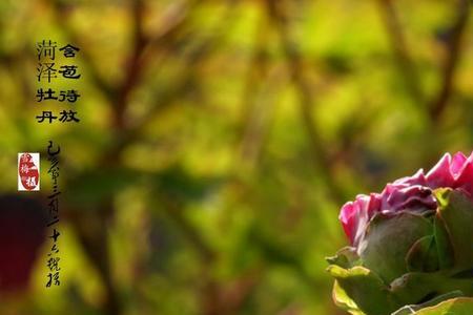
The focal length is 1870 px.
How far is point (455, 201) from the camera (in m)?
0.597
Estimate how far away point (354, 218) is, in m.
0.614
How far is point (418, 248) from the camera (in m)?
0.596
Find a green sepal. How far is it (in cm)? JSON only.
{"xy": [392, 243], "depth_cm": 60.0}
